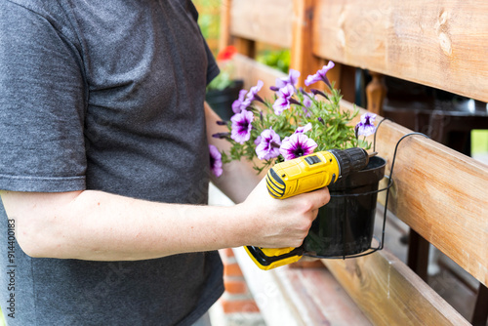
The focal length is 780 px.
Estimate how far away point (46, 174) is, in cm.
89.8
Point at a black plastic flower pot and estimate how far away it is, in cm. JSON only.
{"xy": [347, 215], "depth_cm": 108.0}
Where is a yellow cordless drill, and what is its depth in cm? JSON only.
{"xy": [302, 183], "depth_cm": 93.5}
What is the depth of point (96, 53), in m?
0.971
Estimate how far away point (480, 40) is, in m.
0.949
